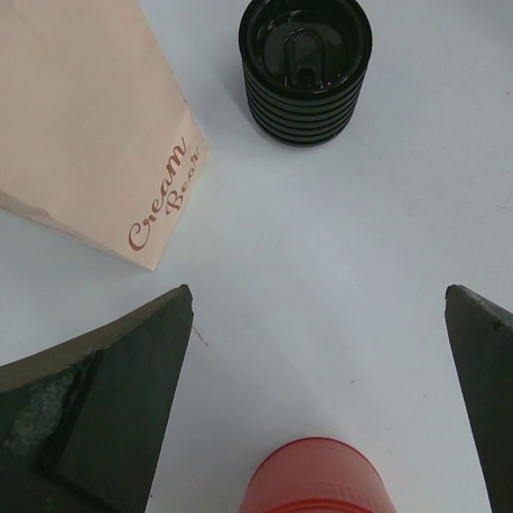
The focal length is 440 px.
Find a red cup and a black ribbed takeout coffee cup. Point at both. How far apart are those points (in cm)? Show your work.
Red cup: at (311, 474), depth ≈ 23.5 cm
Black ribbed takeout coffee cup: at (304, 34), depth ≈ 30.6 cm
Gap in the image plane ≈ 27.2 cm
Depth gap = 30.6 - 23.5 = 7.1 cm
Straight-line distance = √(gap in the image plane² + depth gap²) = √(27.2² + 7.1²) = 28.1 cm
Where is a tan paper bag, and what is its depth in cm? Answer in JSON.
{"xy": [83, 142], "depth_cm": 20.6}
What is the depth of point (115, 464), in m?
0.10
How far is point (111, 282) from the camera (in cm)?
34.0
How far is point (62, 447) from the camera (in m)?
0.08
